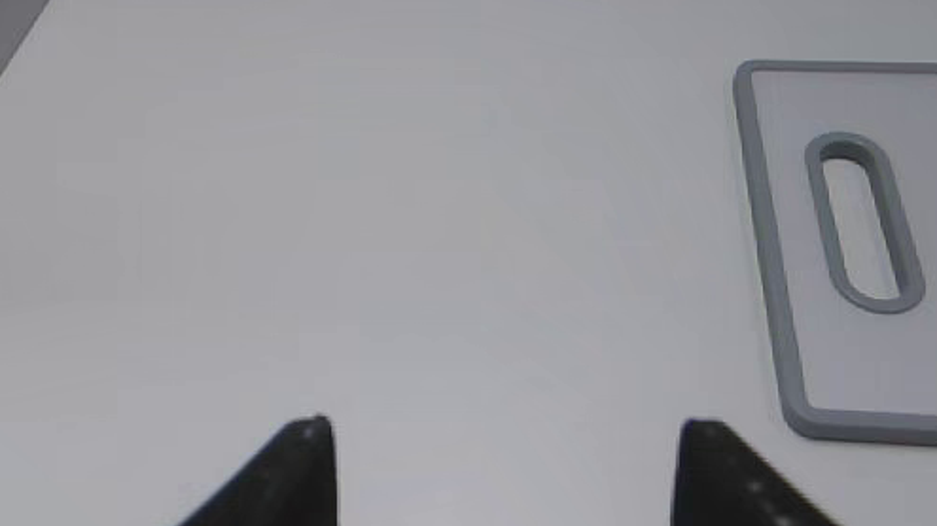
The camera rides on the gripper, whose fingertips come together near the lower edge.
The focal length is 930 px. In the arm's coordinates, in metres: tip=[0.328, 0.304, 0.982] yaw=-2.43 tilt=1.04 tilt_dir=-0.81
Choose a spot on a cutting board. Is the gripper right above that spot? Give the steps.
Cutting board: at (907, 424)
Going straight down, the gripper lands: below the image
Offset right in the image: about 0.145 m
Offset up in the image: about 0.122 m
Image right, in the arm's axes = (cos(yaw), sin(yaw)) = (cos(-2.43), sin(-2.43)) = (-0.757, -0.653)
Image up, in the arm's axes = (-sin(yaw), cos(yaw)) = (0.653, -0.757)
Move = offset right * image right + offset up * image up = 0.145 * (-0.757, -0.653) + 0.122 * (0.653, -0.757) = (-0.030, -0.187) m
New position = tip + move = (0.328, 0.304) + (-0.030, -0.187) = (0.298, 0.117) m
Length of the move = sqrt((-0.030)^2 + (-0.187)^2) = 0.189 m
Lined up (within 0.02 m)? 0.189 >= 0.02, so no
